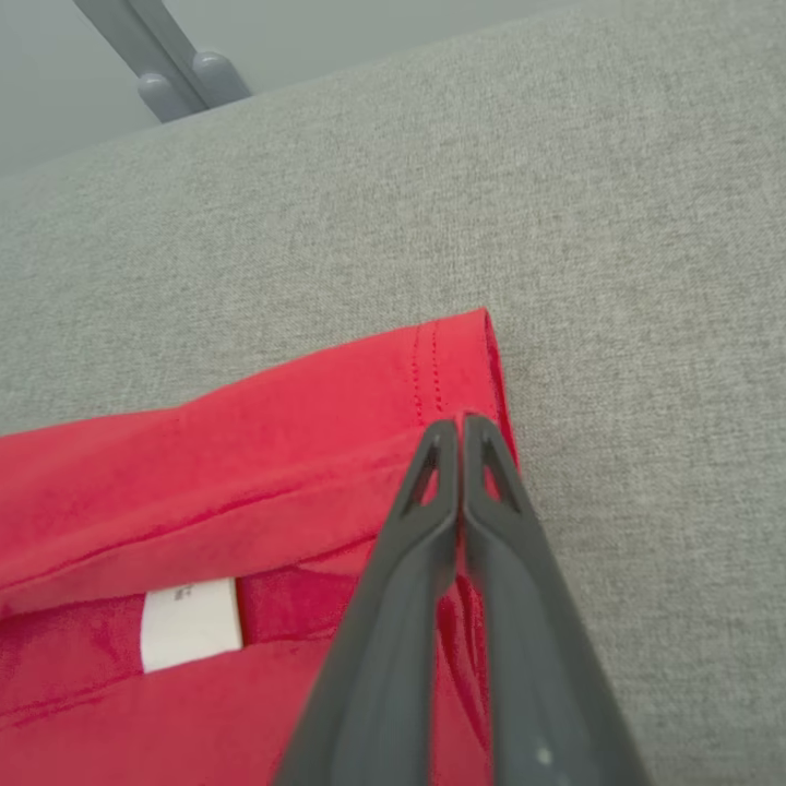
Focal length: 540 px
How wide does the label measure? 1.8 cm
